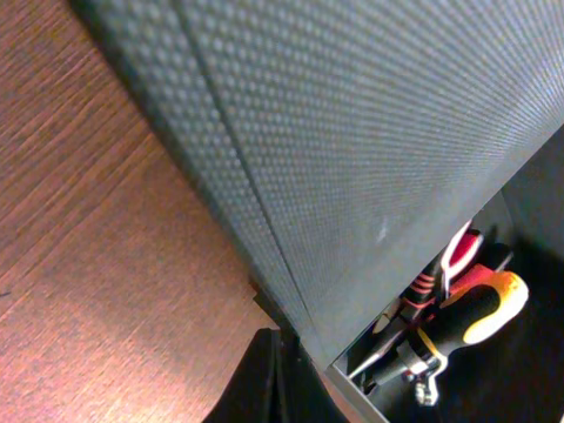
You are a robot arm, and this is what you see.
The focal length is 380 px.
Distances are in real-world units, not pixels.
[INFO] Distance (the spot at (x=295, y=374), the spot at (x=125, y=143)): 15.9 centimeters
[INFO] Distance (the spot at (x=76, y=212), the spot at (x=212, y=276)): 7.7 centimeters
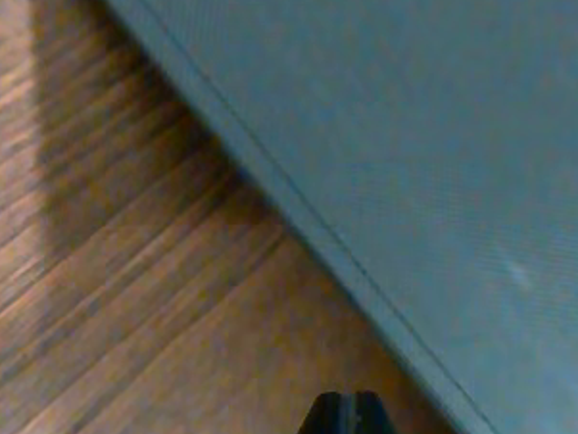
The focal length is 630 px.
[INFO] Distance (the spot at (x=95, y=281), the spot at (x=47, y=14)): 4.4 centimeters
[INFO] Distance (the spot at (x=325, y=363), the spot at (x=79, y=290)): 5.3 centimeters
